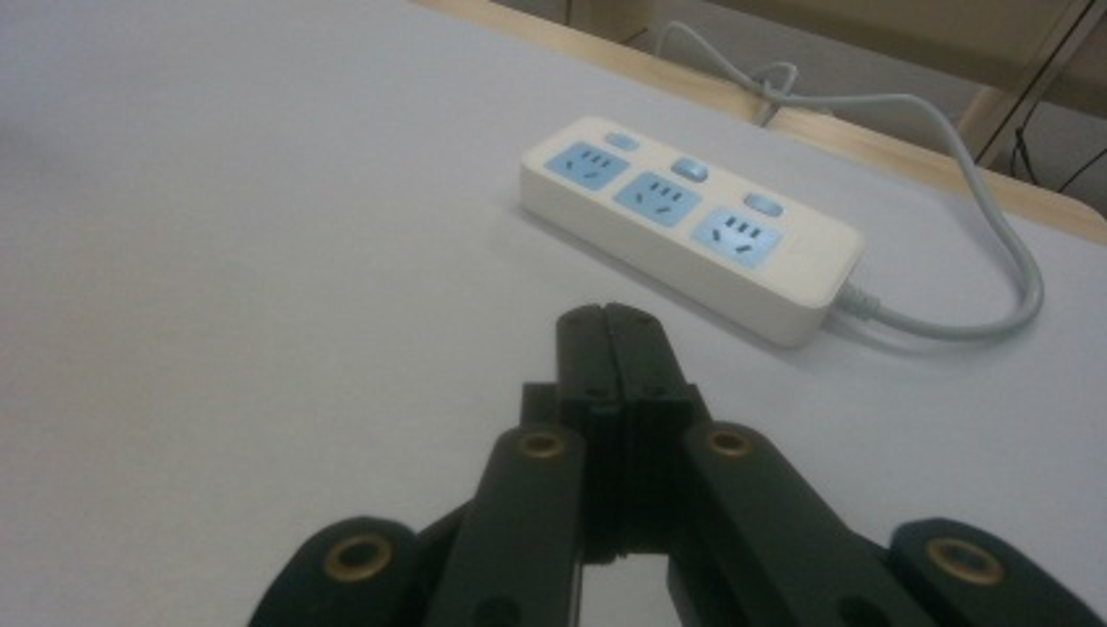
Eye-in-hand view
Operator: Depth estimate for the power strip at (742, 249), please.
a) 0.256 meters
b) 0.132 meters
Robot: a
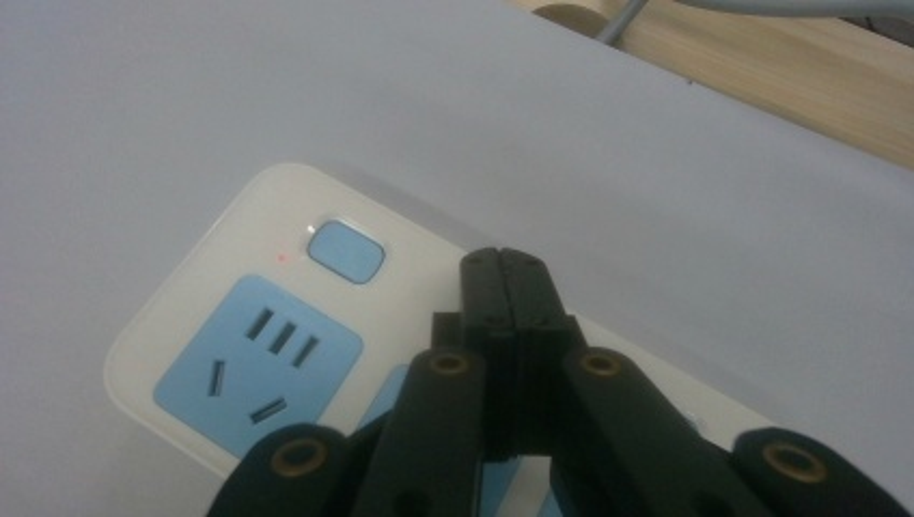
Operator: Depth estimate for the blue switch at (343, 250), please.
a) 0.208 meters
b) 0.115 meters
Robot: b
